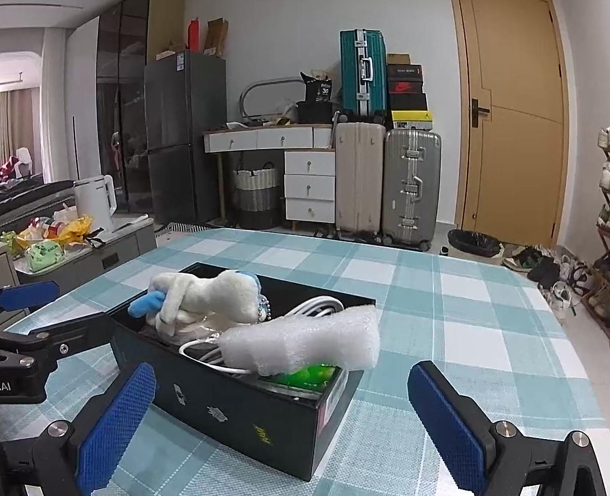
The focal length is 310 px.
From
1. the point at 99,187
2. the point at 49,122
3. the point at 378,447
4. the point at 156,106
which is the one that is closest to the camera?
the point at 378,447

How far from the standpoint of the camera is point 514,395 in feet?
0.680

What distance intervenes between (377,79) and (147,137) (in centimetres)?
186.5

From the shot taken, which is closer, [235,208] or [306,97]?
[306,97]

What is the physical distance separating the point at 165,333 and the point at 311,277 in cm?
26.8

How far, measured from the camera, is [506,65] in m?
1.624

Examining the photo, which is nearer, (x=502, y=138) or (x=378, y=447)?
(x=378, y=447)

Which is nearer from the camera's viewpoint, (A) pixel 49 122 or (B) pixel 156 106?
(B) pixel 156 106

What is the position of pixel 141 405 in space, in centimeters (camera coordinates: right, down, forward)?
(-5.5, 5.2, 8.4)

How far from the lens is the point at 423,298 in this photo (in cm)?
38.2

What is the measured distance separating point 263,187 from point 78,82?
8.411 ft

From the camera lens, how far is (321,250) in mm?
547

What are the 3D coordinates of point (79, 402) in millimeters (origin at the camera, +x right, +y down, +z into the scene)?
(-191, 127, 185)

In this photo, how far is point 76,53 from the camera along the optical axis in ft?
7.194

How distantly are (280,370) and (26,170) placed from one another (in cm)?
458.0

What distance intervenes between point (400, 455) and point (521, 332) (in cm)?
24.0

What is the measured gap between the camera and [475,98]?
5.957 feet

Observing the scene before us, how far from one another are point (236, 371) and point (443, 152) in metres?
2.300

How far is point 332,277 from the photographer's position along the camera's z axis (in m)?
0.440

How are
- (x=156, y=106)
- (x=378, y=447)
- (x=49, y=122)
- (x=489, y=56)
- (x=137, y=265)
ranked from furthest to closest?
(x=49, y=122) → (x=156, y=106) → (x=489, y=56) → (x=137, y=265) → (x=378, y=447)

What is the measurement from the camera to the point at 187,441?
0.172 m

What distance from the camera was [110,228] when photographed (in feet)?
3.370

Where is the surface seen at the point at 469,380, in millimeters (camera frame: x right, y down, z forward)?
(152, 115, 234)
